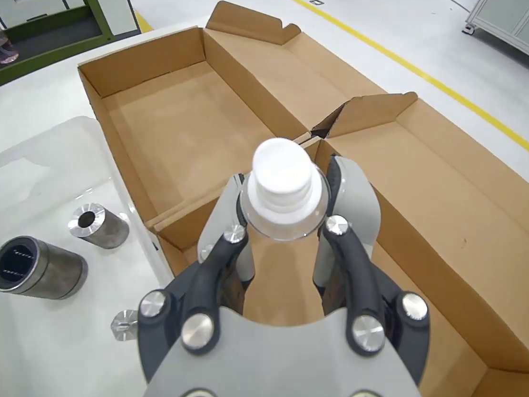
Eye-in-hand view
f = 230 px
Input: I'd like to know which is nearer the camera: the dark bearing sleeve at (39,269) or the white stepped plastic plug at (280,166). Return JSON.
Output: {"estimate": "white stepped plastic plug"}
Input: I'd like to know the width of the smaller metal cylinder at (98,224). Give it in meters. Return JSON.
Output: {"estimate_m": 0.039}
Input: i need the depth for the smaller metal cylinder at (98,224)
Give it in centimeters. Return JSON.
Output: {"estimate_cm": 23.3}
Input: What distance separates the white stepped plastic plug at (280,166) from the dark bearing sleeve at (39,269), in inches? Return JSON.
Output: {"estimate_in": 10.5}
